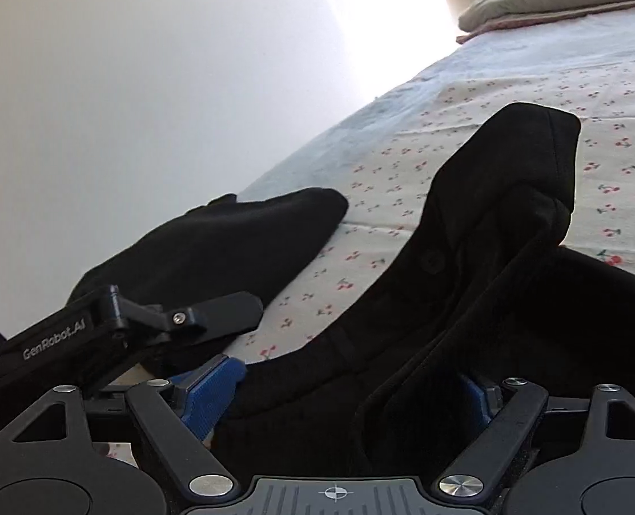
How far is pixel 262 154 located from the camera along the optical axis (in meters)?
1.38

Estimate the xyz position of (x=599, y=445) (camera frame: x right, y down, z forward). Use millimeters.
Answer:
(49, 33, 58)

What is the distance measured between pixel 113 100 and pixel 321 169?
85.0 cm

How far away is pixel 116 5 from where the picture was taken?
3.386 ft

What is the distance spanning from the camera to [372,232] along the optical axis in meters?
0.38

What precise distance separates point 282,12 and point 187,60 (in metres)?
0.40

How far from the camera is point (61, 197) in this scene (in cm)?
105.7

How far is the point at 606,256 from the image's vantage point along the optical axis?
8.00 inches

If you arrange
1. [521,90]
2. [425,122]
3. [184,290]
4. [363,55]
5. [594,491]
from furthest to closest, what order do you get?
[363,55] → [425,122] → [521,90] → [184,290] → [594,491]

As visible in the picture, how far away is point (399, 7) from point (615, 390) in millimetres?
1893

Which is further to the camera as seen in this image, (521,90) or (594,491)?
(521,90)

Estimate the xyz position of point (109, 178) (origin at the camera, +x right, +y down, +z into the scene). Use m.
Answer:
(-0.611, -0.231, 1.125)

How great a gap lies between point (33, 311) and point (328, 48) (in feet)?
4.40

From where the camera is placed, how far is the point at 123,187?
3.781 ft

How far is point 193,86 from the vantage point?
3.994ft

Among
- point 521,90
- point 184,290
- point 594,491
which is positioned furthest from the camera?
point 521,90

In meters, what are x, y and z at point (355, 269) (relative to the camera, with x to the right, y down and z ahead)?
(0.031, 0.010, 0.342)

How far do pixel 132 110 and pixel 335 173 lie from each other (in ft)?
2.85

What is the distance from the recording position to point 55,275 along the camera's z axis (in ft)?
3.52

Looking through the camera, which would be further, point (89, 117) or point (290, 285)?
point (89, 117)

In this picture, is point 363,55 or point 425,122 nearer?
point 425,122

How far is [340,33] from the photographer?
1459 mm

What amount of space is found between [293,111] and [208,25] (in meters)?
0.42
